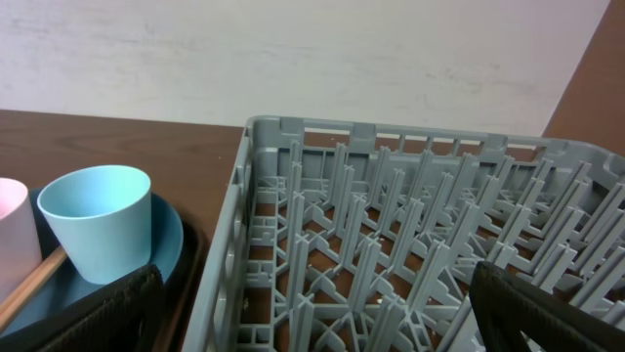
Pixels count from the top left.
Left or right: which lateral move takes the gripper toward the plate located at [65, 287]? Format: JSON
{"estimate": "left"}

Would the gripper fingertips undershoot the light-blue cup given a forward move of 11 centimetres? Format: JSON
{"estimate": true}

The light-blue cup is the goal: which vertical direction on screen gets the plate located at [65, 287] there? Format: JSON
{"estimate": "up"}

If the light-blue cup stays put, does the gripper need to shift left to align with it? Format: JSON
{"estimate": true}

